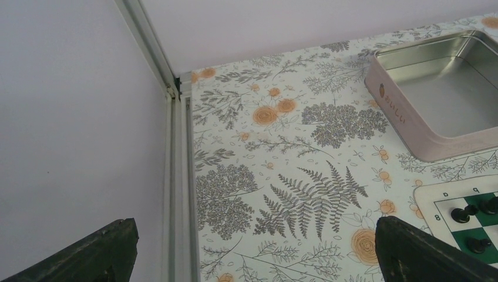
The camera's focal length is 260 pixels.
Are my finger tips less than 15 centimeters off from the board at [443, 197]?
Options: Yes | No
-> No
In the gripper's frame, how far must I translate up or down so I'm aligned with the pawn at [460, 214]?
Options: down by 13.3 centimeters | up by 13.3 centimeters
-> down by 13.3 centimeters
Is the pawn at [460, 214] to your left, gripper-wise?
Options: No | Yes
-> No
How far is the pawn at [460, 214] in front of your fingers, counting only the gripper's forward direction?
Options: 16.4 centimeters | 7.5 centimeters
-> 16.4 centimeters
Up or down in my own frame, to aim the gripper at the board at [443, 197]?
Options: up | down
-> down
